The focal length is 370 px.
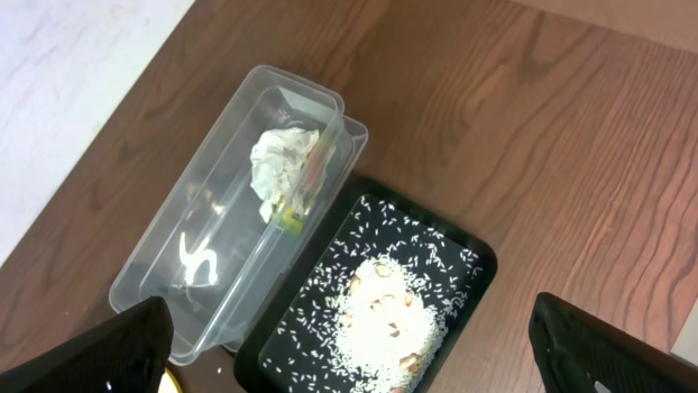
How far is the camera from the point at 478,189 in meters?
0.427

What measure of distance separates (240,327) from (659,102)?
539 mm

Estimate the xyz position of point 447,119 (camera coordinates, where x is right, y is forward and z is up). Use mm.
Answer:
(124, 460, 97)

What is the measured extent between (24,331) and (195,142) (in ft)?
1.244

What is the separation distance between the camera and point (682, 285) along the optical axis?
0.354 m

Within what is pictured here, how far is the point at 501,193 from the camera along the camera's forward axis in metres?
0.419

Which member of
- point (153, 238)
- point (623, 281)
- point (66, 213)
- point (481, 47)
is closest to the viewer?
point (623, 281)

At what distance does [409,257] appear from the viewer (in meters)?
0.421

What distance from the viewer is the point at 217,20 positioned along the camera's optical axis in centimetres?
61.1

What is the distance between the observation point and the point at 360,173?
0.467m

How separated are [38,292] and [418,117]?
62.1 centimetres

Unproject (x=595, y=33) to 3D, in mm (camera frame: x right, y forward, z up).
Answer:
(301, 443, 199)

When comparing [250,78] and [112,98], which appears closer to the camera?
[250,78]

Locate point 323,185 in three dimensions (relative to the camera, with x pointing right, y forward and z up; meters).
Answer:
(-0.031, 0.449, 0.013)

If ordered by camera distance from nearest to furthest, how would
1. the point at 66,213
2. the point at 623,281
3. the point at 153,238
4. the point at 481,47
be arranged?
the point at 623,281
the point at 153,238
the point at 481,47
the point at 66,213

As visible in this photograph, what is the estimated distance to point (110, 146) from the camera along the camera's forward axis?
1.944 ft

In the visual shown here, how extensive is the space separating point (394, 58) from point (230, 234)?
32.7cm

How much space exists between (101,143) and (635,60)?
0.773m

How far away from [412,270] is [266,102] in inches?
10.69

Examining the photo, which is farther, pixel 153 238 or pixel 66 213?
pixel 66 213

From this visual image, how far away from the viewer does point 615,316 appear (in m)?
0.360

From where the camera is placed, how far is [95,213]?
0.560m

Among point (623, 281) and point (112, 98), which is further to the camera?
point (112, 98)
